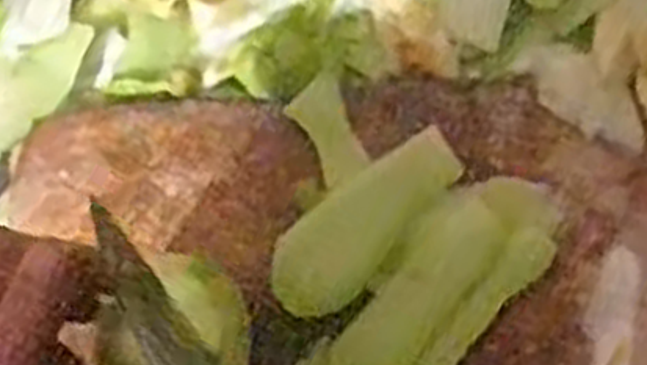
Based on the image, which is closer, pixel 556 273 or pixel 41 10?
pixel 556 273

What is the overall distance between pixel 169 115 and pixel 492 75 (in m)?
0.142

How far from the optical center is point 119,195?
1.755 ft

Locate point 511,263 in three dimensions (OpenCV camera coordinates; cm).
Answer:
(7.8, 3.4, 51.0)

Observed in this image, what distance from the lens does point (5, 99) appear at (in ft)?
1.846

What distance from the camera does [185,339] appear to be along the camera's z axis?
40.2 centimetres

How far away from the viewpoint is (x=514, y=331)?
0.509m

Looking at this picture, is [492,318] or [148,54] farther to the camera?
[148,54]

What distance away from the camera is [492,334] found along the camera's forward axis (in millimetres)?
509

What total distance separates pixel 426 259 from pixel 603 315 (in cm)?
7.8

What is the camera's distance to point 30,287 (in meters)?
0.389

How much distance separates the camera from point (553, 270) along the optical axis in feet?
1.676

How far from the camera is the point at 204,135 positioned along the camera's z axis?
0.540 m

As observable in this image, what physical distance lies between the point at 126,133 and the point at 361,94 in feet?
0.341

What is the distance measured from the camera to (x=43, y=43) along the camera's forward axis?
56.4 cm

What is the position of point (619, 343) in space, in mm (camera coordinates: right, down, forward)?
(123, 67, 507)

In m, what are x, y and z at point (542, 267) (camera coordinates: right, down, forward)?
(0.091, 0.035, 0.511)

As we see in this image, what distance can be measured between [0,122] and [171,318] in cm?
20.1

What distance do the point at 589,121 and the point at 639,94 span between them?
2.4 cm

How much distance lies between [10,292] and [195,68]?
189mm

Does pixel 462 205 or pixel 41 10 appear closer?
pixel 462 205
